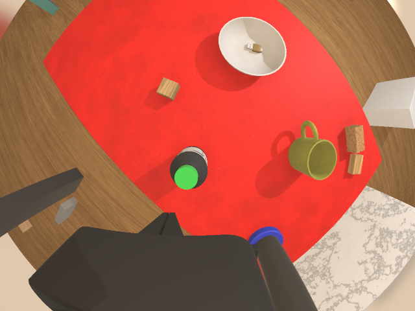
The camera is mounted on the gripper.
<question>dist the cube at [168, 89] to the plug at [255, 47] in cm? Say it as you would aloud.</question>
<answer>Nineteen centimetres</answer>
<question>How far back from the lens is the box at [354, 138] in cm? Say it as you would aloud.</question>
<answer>Thirty centimetres</answer>
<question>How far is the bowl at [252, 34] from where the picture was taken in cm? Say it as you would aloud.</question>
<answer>Twenty-eight centimetres</answer>
